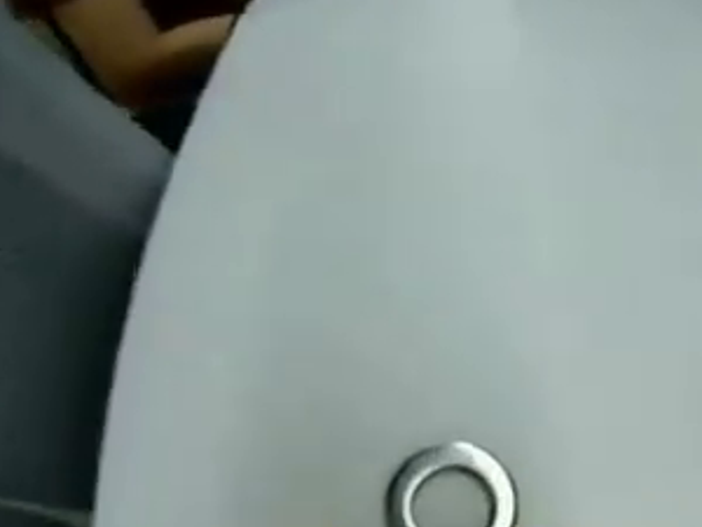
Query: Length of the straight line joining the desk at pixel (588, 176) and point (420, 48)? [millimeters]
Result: 119 mm
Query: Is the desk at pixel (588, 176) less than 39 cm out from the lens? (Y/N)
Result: Y
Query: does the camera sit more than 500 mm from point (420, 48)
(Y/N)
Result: N
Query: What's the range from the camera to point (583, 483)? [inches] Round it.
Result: 5 in
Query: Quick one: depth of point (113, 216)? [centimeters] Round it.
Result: 21 cm
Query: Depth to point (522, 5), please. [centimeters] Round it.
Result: 26 cm
